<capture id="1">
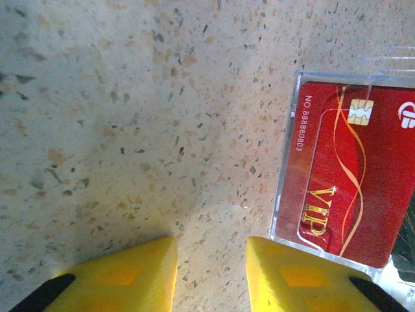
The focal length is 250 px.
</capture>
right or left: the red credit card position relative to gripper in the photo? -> right
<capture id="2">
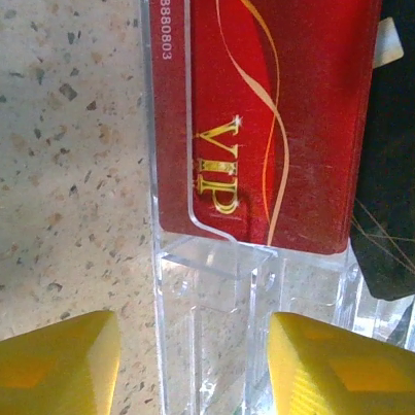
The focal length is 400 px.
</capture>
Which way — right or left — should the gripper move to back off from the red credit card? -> left
